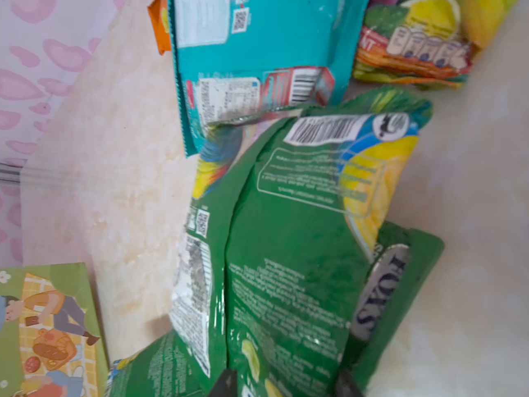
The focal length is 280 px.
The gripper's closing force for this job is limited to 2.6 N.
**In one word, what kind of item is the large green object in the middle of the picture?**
Packet

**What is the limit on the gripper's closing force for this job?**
The closing force is limited to 2.6 N.

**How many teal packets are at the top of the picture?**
One teal packet

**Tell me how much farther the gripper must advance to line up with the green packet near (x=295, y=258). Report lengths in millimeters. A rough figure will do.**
13

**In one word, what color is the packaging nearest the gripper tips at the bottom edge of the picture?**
Green

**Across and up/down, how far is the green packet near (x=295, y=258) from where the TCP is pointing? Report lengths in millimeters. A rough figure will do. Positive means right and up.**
(5, 40)

